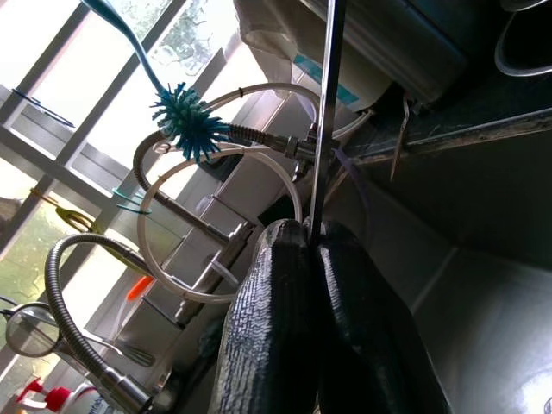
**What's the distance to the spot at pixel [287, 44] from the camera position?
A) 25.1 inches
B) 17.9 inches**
B

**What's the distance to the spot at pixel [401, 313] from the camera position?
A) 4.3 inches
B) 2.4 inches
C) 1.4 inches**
B

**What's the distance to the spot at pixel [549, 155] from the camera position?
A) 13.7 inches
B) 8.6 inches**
B

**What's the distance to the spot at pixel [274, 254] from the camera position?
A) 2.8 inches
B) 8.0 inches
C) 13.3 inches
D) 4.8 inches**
A

